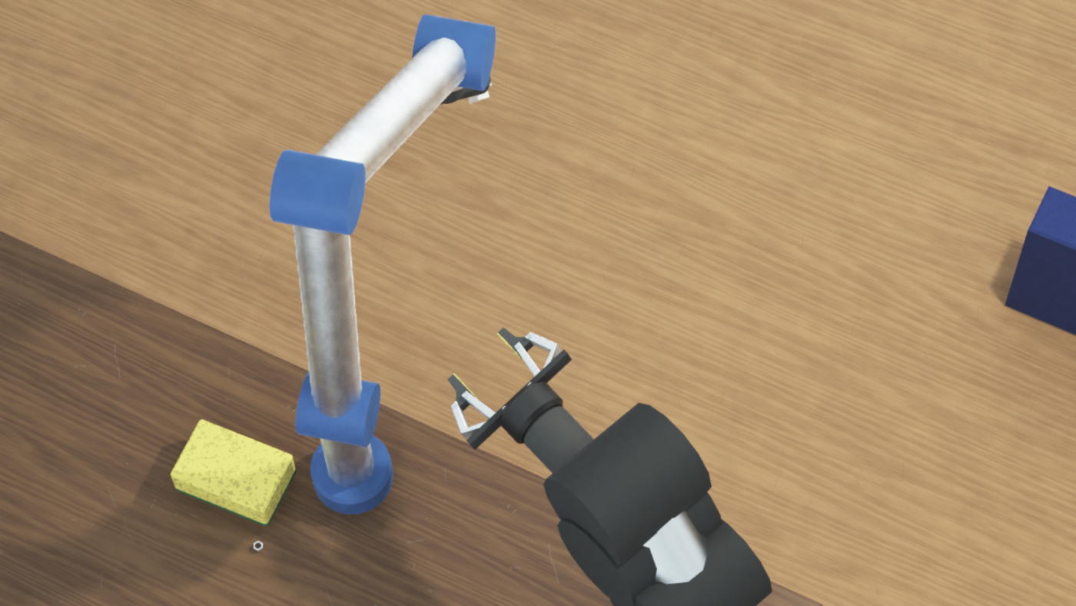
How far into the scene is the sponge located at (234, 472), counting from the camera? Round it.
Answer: 2.7m
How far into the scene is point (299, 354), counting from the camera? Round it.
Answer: 3.6m
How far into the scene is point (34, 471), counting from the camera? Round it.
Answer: 2.7m
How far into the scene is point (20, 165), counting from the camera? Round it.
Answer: 3.8m
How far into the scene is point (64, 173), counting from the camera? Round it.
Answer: 3.7m
